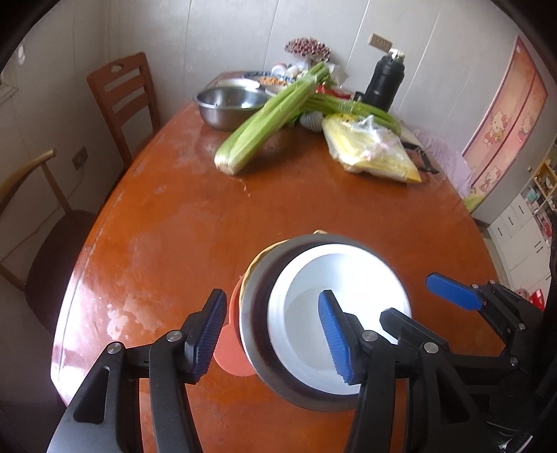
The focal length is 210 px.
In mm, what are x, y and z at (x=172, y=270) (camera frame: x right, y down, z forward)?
(-111, 34, 213)

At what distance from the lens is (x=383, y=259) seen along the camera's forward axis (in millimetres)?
273

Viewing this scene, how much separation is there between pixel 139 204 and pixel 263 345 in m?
0.252

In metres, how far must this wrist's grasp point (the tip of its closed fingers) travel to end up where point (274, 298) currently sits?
0.002

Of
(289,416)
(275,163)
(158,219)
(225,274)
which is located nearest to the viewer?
(289,416)

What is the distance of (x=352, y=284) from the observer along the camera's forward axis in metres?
0.168

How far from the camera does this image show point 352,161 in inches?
13.48

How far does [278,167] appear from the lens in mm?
346

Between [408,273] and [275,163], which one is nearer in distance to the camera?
[408,273]

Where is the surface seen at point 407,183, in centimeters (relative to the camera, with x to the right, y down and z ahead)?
(30.5, -12.6, 41.6)

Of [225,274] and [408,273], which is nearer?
[225,274]

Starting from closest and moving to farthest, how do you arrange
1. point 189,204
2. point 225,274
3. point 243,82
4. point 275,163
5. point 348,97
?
point 225,274, point 189,204, point 275,163, point 243,82, point 348,97

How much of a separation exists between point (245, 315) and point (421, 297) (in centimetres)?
25.7

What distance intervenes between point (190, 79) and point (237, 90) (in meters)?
0.685

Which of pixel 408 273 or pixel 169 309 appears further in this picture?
pixel 408 273

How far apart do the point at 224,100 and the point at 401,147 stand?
43.0 cm

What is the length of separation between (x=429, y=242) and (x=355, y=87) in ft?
3.114

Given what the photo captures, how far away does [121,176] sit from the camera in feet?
3.389

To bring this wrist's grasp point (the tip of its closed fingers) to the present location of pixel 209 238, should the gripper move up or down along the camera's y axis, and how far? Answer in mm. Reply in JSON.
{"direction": "up", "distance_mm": 35}

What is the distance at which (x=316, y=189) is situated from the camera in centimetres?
33.0

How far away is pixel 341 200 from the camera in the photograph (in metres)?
0.328

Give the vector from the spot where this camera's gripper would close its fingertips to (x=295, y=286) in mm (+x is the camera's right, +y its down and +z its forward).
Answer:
(15, -1, 21)

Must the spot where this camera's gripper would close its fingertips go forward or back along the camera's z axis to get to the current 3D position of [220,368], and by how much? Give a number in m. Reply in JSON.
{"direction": "forward", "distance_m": 0.037}

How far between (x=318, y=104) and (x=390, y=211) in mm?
287

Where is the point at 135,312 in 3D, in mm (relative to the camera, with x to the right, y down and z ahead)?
(-143, 76, 177)

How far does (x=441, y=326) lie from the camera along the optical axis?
225 mm

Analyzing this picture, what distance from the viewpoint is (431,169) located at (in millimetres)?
479
